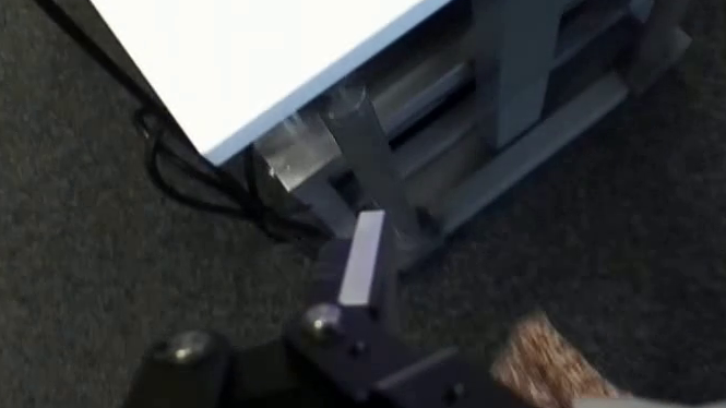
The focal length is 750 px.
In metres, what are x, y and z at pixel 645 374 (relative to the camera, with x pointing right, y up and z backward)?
(0.407, -0.246, -1.057)

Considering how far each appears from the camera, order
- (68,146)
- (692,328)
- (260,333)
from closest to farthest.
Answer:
(692,328), (260,333), (68,146)

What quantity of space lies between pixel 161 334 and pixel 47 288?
0.20m

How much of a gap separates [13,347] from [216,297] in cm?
31.4

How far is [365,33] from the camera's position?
416mm

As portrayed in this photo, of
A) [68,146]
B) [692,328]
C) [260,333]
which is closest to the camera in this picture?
[692,328]

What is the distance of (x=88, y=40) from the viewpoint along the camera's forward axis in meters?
0.59

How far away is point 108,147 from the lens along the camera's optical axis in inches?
49.89

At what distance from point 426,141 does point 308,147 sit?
28.3cm

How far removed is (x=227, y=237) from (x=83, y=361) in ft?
0.90

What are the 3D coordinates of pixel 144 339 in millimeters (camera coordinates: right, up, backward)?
(-323, -201, -1189)

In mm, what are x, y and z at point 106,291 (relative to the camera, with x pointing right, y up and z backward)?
(-388, -132, -1214)

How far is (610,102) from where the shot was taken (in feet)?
3.58

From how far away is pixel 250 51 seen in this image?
422mm

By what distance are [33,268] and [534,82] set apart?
830mm

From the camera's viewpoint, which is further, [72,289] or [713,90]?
[72,289]

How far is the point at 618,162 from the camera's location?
3.691 ft

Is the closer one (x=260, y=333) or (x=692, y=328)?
(x=692, y=328)

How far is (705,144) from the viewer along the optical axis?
1.11m

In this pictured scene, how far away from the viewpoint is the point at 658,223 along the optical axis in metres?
1.10

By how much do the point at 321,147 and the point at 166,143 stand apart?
0.49 m

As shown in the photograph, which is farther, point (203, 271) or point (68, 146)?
point (68, 146)

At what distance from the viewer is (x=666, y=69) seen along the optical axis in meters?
1.09
